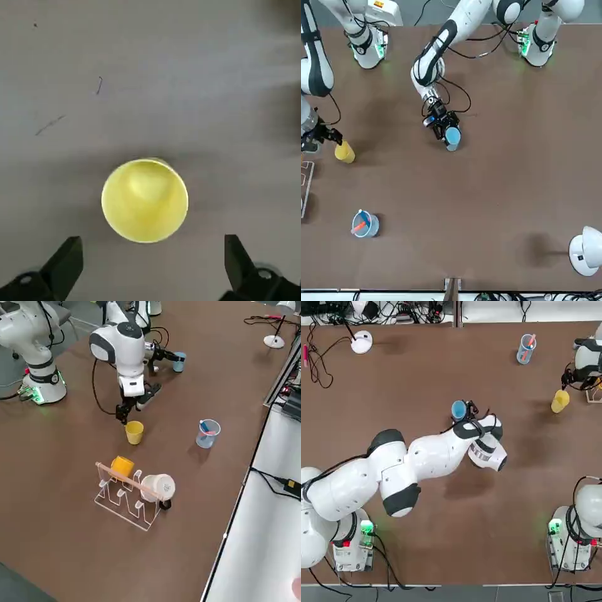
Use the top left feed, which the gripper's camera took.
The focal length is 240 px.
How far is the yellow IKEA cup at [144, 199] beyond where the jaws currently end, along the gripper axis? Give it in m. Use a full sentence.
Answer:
Ignoring sideways offset, the yellow IKEA cup at [144, 199] is ahead of the fingertips along the approach axis by 0.134 meters.
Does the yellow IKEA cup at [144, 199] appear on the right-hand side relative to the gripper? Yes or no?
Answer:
No
